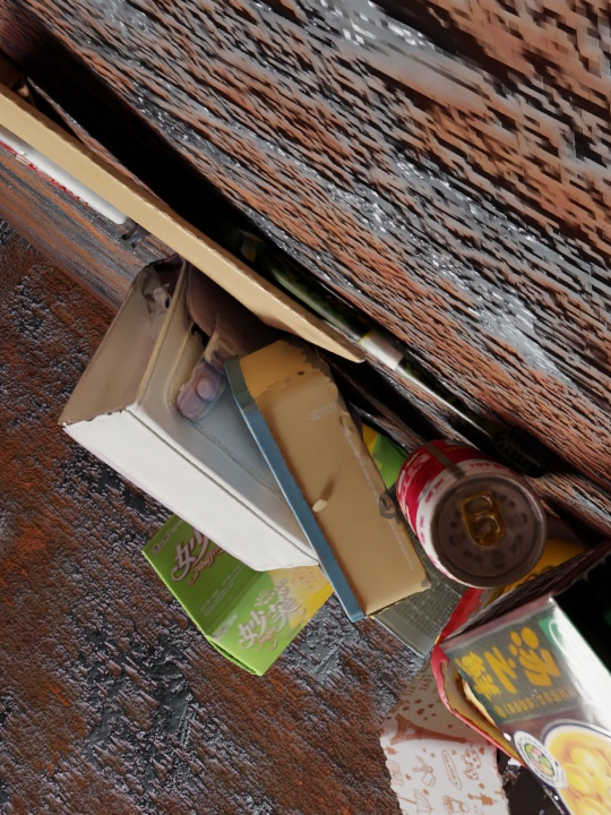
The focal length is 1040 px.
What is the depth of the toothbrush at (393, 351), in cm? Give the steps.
Edges: (226, 234), (546, 472)
True span across the line of sight ~ 17.6 cm
Apparent span = sqrt((546 - 226)**2 + (472 - 234)**2) = 399 px
Depth = focal length * true span / apparent span = 1040 * 17.6 / 399 = 45.9 cm
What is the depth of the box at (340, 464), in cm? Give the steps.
Edges: (262, 347), (395, 604)
True span across the line of sight ~ 17.5 cm
Apparent span = sqrt((395 - 262)**2 + (604 - 347)**2) = 289 px
Depth = focal length * true span / apparent span = 1040 * 17.5 / 289 = 63.0 cm
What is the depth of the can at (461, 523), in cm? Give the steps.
Edges: (402, 514), (545, 514)
True span across the line of sight ~ 6.8 cm
Apparent span = 545 - 402 = 143 px
Depth = focal length * true span / apparent span = 1040 * 6.8 / 143 = 49.5 cm
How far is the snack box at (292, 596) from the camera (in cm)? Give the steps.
Edges: (364, 424), (193, 624)
True span across the line of sight ~ 21.9 cm
Apparent span = sqrt((364 - 193)**2 + (624 - 424)**2) = 263 px
Depth = focal length * true span / apparent span = 1040 * 21.9 / 263 = 86.6 cm
